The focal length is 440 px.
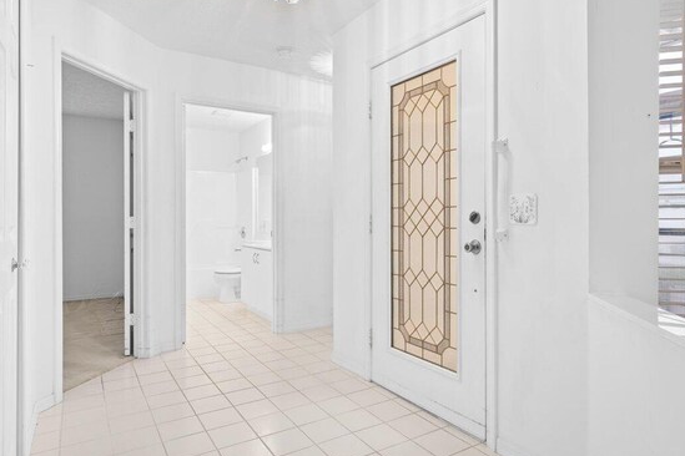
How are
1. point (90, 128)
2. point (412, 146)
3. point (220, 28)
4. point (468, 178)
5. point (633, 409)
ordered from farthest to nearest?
point (90, 128) > point (220, 28) > point (412, 146) > point (468, 178) > point (633, 409)

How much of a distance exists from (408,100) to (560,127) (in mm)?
1122

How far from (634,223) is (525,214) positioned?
1.37 ft

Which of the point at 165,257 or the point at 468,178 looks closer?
the point at 468,178

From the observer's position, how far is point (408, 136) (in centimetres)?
275

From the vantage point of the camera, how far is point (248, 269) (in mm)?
5300

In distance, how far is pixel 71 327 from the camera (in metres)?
4.68

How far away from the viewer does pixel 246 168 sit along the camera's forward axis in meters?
6.45

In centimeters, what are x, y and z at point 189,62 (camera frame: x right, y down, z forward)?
(-139, -150, 394)

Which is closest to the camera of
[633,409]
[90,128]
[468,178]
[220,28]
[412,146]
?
[633,409]

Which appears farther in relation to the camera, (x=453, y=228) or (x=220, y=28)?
(x=220, y=28)

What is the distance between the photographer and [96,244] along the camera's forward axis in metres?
6.28

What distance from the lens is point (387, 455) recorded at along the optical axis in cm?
214

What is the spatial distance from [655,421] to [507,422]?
3.41ft

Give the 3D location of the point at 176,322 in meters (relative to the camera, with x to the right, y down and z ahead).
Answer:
(-1.46, 0.83, 3.89)

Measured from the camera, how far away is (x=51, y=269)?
276 centimetres

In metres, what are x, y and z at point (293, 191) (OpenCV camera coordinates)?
(-0.49, -0.38, 4.46)

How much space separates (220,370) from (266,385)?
0.50 meters

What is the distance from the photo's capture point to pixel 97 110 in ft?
19.3

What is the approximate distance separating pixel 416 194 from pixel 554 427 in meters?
1.43

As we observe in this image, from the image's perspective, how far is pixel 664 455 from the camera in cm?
109

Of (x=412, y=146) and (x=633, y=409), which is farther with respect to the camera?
(x=412, y=146)

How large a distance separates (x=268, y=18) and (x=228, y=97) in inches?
44.4
